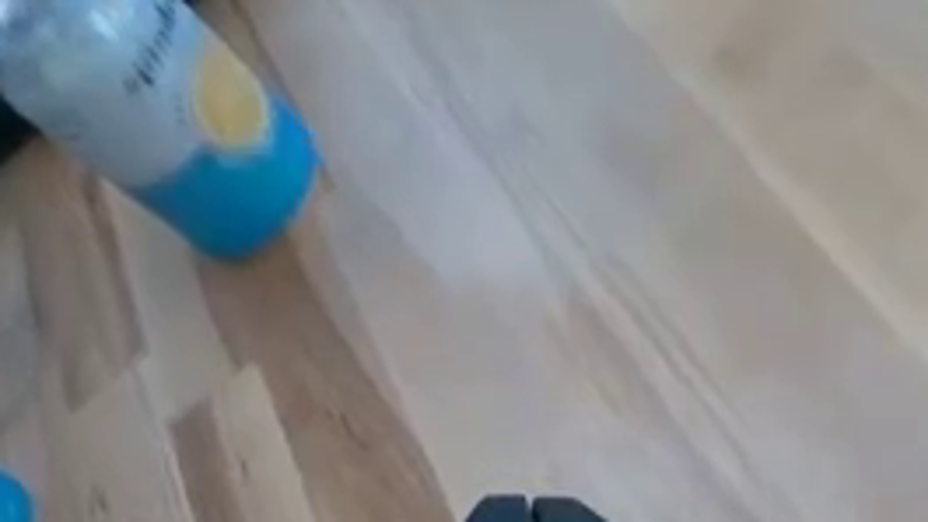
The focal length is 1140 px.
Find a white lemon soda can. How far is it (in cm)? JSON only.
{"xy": [113, 68], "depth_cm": 36.8}
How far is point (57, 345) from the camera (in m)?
0.487
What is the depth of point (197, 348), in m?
0.442
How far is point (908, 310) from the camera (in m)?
0.305
